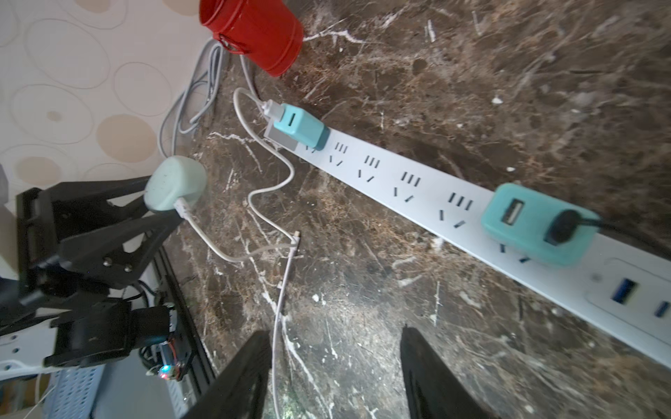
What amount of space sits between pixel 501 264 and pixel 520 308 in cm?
4.3

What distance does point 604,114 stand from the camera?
0.157 m

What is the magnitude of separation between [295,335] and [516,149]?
0.284m

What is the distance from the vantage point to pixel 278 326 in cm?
30.2

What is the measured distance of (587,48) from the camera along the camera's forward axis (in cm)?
16.8

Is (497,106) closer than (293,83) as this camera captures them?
Yes

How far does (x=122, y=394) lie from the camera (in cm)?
56.3

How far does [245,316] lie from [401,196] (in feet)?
0.927

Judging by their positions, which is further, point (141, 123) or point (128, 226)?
point (141, 123)

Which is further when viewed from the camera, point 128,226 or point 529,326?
point 128,226

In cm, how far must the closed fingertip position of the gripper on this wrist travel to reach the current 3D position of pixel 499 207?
10.1

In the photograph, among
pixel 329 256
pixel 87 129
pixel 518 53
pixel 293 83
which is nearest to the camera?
pixel 518 53

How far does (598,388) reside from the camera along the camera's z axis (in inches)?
5.53

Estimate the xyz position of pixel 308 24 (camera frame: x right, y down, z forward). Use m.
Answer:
(-0.040, -0.265, 0.363)

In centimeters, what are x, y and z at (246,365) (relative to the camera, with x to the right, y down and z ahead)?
(-2.7, 4.6, 7.3)

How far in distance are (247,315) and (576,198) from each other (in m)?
0.374

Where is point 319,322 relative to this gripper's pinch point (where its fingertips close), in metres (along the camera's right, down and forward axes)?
(-0.017, 0.069, 0.170)

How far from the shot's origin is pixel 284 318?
0.977ft

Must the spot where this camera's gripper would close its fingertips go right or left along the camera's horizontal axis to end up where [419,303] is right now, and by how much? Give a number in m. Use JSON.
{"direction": "right", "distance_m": 0.074}

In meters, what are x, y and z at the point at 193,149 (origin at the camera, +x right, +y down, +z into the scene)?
(-0.331, -0.127, 0.549)

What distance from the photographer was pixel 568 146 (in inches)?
6.51

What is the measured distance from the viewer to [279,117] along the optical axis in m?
0.236

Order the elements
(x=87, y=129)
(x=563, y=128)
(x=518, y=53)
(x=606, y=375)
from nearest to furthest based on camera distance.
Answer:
1. (x=606, y=375)
2. (x=563, y=128)
3. (x=518, y=53)
4. (x=87, y=129)

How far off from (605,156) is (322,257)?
24.5cm

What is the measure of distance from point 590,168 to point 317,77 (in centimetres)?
30.0

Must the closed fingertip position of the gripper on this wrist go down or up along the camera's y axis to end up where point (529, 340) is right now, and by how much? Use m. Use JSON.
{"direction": "down", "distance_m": 0.035}

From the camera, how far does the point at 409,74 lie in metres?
0.248
